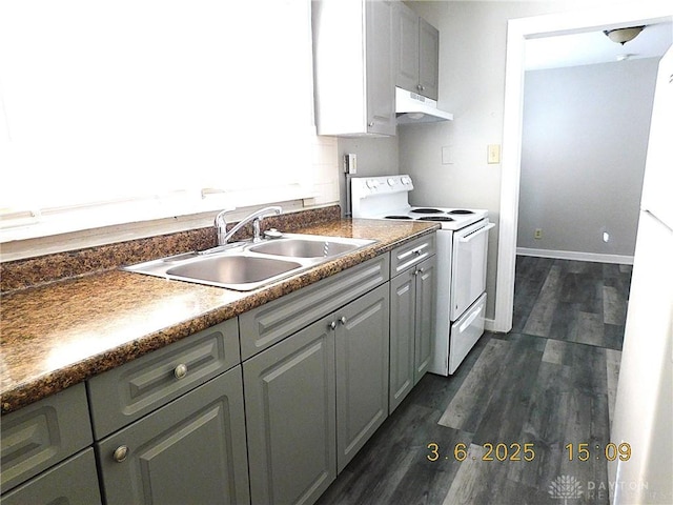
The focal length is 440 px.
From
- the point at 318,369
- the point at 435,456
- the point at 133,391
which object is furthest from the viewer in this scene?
the point at 435,456

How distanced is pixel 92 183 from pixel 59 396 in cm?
87

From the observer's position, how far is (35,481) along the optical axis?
71 cm

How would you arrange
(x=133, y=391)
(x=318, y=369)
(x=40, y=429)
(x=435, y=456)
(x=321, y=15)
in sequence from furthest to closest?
(x=321, y=15)
(x=435, y=456)
(x=318, y=369)
(x=133, y=391)
(x=40, y=429)

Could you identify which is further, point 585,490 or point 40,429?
point 585,490

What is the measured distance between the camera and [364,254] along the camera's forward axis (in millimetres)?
1618

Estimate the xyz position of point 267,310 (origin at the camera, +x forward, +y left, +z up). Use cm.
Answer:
(119, 19, -16)

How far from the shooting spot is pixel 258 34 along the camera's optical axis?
2.01m

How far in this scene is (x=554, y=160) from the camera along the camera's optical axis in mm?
5191

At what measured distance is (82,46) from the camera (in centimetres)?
134

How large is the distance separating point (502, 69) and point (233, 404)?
268 centimetres

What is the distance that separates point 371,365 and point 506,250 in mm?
1655

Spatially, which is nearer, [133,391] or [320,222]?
[133,391]

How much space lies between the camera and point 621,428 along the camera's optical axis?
147 centimetres

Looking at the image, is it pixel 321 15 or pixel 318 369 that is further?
pixel 321 15

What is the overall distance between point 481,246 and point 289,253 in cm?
141

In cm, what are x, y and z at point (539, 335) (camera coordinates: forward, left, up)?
(310, -144, -58)

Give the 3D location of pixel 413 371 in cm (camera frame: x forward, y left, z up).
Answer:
(226, -40, -62)

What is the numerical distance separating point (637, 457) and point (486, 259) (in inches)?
79.3

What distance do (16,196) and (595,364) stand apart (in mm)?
2964

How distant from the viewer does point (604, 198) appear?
5027mm

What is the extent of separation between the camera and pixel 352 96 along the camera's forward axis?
7.30ft

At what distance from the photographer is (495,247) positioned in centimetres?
305
